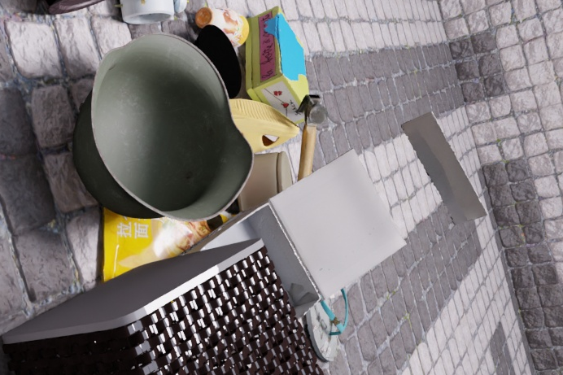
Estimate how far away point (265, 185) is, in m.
1.193
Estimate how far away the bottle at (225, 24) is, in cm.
127.1
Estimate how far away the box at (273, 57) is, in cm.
137.5
